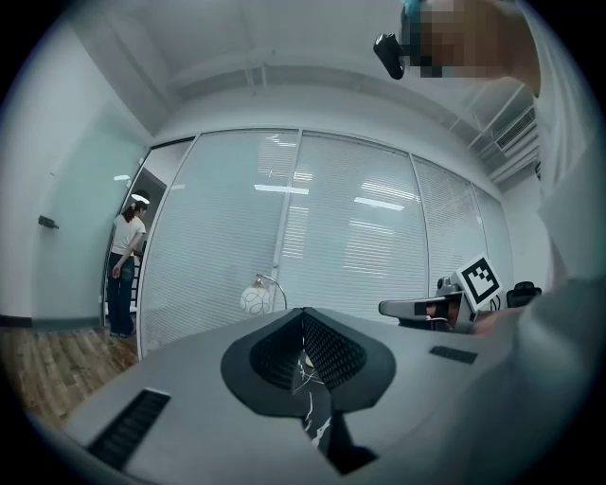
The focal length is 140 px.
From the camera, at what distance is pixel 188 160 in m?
1.048

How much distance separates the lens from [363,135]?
111.7 centimetres

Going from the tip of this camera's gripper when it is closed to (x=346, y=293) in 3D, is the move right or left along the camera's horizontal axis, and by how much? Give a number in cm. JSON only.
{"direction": "right", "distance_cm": 26.3}

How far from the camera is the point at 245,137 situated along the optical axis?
1.103 m

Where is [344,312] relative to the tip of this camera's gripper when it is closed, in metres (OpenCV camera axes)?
(0.248, 0.377, 0.684)

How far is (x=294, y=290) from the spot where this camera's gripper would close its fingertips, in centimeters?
75.5

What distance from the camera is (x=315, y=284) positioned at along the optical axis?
0.834 metres

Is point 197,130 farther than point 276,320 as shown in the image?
Yes

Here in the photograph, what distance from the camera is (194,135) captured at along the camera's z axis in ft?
3.663

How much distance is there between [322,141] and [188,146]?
1.466m

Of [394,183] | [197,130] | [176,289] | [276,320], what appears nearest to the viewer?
[276,320]

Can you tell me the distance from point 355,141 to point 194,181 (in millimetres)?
1471

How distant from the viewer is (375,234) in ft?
3.004

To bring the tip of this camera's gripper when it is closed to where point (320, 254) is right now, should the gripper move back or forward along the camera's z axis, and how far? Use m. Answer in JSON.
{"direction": "forward", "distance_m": 0.766}

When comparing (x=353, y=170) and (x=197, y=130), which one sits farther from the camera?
(x=197, y=130)

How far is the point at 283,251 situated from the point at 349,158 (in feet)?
3.070

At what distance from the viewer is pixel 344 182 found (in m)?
1.007

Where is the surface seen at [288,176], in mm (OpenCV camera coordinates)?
(-99, -476, 999)

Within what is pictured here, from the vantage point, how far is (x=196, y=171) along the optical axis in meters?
1.013

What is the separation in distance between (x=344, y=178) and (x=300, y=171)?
33.5cm

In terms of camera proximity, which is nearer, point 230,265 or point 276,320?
point 276,320

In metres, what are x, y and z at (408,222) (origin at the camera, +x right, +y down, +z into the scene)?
(0.822, -0.146, 0.947)

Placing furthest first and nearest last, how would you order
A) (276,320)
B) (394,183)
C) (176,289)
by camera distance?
(394,183), (176,289), (276,320)

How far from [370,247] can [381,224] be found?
20.1 cm

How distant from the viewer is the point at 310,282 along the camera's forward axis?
32.88 inches

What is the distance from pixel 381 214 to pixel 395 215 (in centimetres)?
12.7

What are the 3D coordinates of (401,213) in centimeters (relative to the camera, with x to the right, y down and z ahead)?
(77.2, -21.2, 96.1)
